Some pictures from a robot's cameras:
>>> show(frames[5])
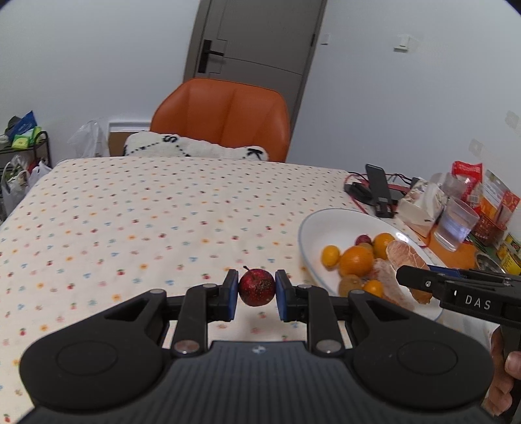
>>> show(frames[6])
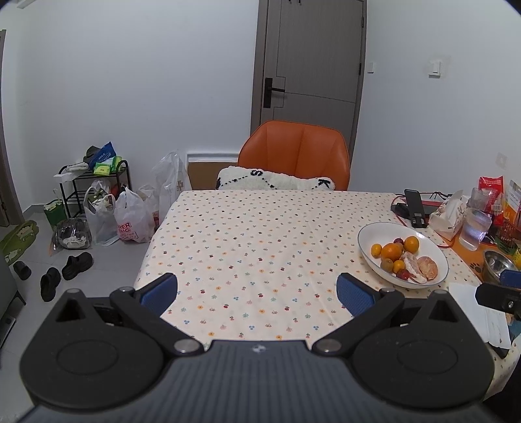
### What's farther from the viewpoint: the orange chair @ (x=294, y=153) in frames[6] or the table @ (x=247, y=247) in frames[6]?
orange chair

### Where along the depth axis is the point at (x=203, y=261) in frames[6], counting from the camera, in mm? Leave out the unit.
419

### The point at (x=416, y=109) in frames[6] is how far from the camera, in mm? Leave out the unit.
1111

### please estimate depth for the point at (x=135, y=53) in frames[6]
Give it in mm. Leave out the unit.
1336

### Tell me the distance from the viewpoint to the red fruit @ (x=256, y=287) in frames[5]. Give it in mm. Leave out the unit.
136

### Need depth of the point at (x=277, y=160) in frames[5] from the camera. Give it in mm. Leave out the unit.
729

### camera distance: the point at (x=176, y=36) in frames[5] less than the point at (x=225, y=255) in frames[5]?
no

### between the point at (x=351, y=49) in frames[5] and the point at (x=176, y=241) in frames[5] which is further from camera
point at (x=351, y=49) in frames[5]

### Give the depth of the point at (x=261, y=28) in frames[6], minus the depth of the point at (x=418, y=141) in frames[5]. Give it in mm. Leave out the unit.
535

